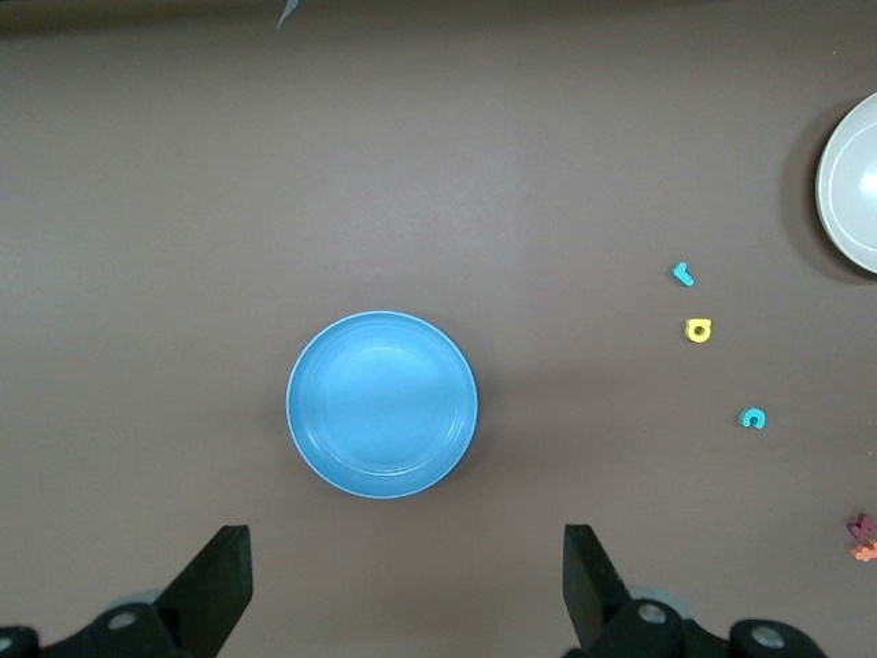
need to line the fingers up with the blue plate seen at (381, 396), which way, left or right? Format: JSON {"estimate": "left"}
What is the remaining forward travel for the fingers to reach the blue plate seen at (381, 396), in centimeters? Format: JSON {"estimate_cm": 40.4}
